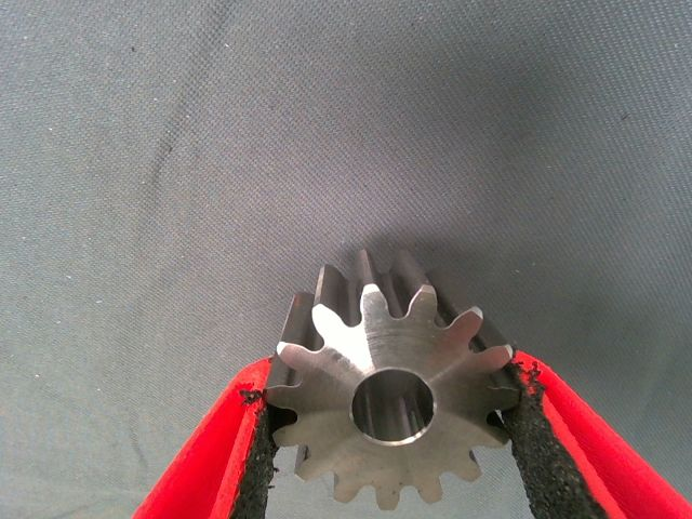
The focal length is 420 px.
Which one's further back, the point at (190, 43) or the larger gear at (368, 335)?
It's the point at (190, 43).
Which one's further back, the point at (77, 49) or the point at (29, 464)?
It's the point at (29, 464).
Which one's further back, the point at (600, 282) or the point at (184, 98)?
It's the point at (600, 282).
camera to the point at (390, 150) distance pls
I'd say 0.112 m.
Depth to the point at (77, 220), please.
It's 0.122 m away.
